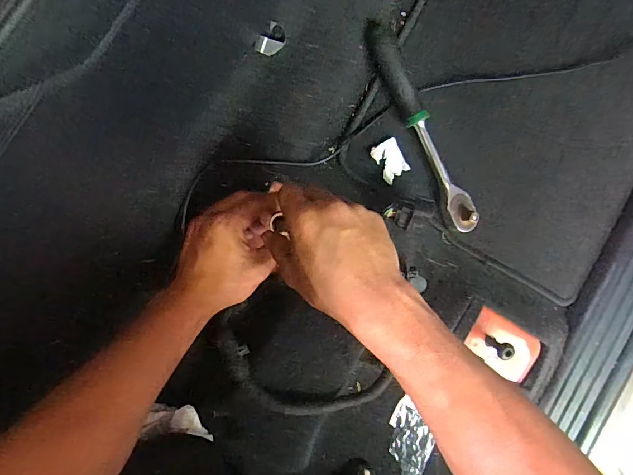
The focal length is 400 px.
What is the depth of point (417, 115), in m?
0.46
